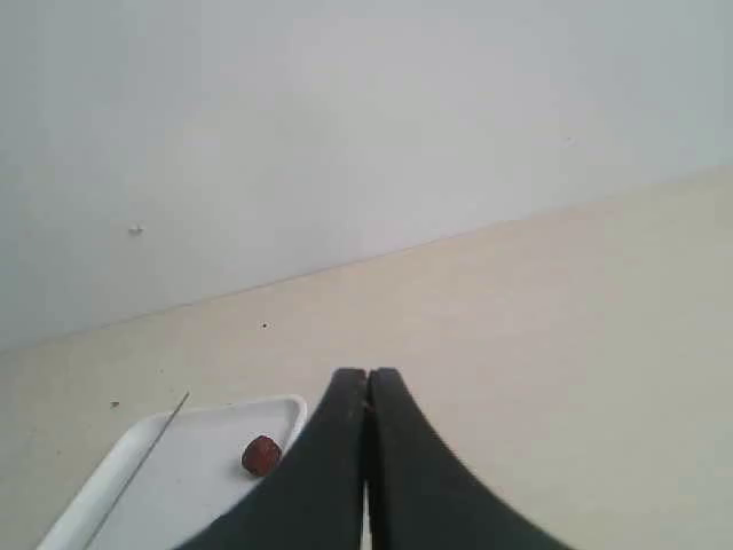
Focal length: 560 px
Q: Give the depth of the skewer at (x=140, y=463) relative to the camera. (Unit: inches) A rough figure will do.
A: 19 in
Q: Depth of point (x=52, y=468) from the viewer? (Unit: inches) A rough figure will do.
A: 21 in
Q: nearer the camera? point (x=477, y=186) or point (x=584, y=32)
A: point (x=584, y=32)
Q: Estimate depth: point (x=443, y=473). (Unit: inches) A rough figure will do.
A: 3 in
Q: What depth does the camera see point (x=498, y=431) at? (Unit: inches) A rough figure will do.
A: 15 in
